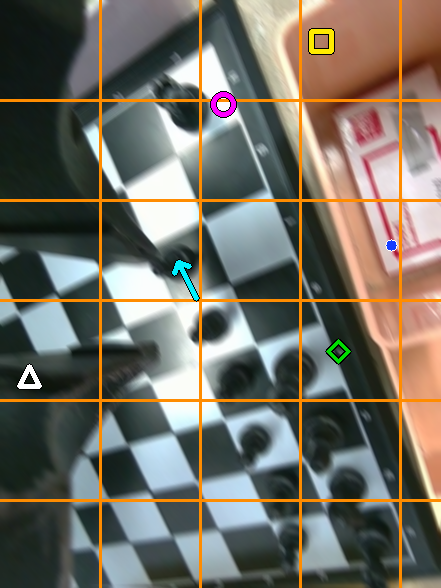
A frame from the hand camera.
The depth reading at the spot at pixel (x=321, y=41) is 0.109 metres.
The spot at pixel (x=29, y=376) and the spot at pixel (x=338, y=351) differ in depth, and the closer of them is the spot at pixel (x=29, y=376).
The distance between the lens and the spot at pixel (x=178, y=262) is 0.190 metres.
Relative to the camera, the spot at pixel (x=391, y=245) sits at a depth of 0.162 metres.
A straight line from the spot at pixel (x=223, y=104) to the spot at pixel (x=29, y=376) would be 0.145 metres long.
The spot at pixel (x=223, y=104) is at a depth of 0.175 metres.
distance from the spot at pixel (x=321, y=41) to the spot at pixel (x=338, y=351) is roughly 0.117 metres
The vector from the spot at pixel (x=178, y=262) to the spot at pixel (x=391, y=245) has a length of 0.094 metres.
